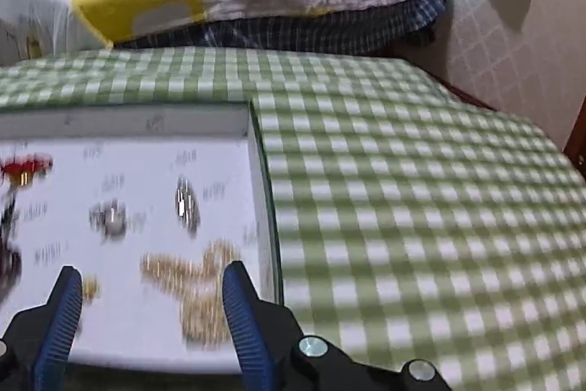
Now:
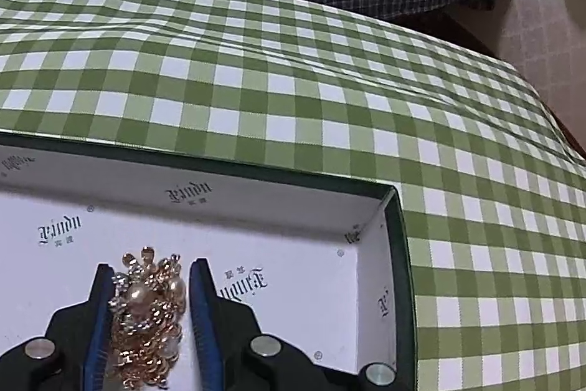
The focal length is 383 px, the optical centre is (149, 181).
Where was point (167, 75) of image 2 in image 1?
[143, 88]
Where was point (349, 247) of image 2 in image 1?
[243, 142]
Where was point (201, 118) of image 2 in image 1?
hidden
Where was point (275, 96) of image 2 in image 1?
[202, 90]
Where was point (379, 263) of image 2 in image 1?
[251, 134]
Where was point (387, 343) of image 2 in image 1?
[256, 157]
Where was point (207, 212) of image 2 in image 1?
[166, 133]
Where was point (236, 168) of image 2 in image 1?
[174, 105]
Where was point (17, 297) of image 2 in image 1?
[73, 177]
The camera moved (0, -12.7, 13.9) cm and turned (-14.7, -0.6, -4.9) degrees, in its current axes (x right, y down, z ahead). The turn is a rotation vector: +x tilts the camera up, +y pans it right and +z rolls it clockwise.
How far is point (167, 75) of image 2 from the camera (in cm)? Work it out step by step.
In image 1: (143, 88)
Lens distortion: small
Without the rotation = (143, 88) rotated by (14.7, 0.6, 4.9) degrees = (160, -26)
Disparity in y = -26 − 75 = -101 px
Pixels from centre = -26 − 181 = -207 px
Depth = (focal length × move down − pixels from centre × move ahead) ÷ disparity = (383 × (-12.7) − (-207) × 13.9) ÷ (-101) = (-4864.1 − (-2877.3)) ÷ (-101) = -1986.8 ÷ (-101) = 19.7 cm
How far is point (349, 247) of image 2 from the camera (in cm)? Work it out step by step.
In image 1: (243, 142)
Lens distortion: too large to triangulate
Estimated depth ≈ 14.3 cm
